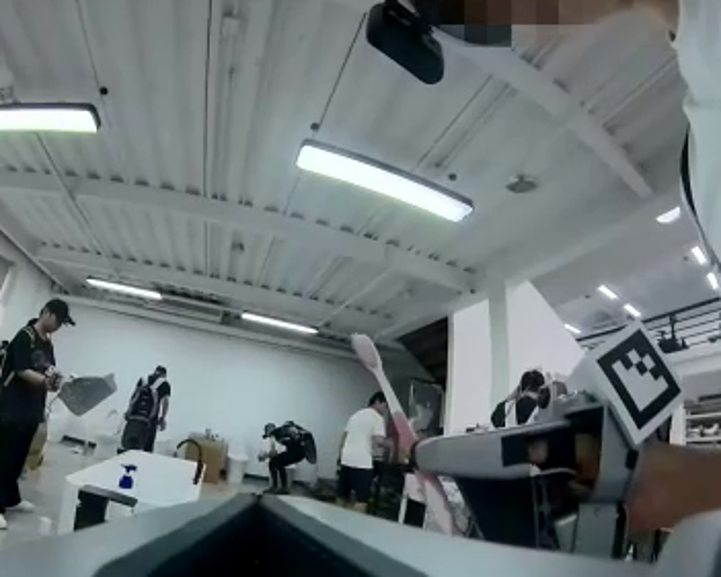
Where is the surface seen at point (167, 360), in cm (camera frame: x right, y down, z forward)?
(-281.6, 101.6, 387.8)

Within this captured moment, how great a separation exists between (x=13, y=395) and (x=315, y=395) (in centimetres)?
392.5

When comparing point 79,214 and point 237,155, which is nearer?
point 237,155

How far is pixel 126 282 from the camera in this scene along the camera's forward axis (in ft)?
11.91

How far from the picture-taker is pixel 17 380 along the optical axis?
1.10 meters

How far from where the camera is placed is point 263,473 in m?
4.07

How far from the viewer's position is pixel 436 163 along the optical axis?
7.471 feet

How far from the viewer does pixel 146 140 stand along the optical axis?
75.33 inches

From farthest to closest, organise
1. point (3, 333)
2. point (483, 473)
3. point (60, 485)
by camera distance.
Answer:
1. point (3, 333)
2. point (60, 485)
3. point (483, 473)

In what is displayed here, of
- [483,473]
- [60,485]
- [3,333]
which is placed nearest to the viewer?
[483,473]

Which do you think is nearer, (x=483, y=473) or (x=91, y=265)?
(x=483, y=473)

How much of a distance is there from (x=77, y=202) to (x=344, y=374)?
166.16 inches

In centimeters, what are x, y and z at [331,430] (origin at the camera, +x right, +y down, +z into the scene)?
(-35.5, 216.4, 448.6)

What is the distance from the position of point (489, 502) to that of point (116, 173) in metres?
3.15

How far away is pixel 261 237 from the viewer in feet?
10.27

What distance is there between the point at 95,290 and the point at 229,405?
9.408 ft

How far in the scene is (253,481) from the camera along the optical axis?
399.8 cm

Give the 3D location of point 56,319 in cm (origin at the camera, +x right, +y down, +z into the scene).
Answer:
(-203.8, 12.3, 144.8)

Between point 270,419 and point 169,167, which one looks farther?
point 270,419

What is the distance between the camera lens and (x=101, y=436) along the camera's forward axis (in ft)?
10.10

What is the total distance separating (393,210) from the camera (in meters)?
2.75

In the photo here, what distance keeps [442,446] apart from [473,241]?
3090mm

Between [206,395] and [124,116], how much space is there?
3.73 meters
